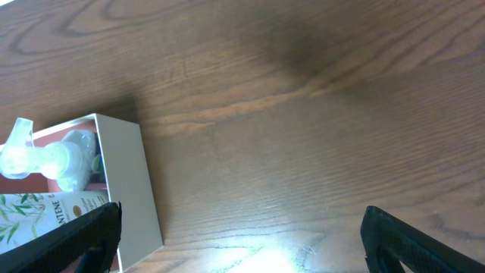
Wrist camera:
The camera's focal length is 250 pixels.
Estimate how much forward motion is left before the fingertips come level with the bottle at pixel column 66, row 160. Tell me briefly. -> 155 mm in the pointing direction.
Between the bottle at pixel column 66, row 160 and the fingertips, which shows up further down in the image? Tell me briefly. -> The fingertips are further down in the image.
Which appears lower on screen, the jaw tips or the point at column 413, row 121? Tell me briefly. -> The jaw tips are lower in the 2D image.
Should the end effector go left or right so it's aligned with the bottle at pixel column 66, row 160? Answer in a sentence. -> The answer is left.
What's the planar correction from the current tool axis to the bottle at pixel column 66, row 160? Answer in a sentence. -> Move the gripper 188 mm left and 62 mm down.
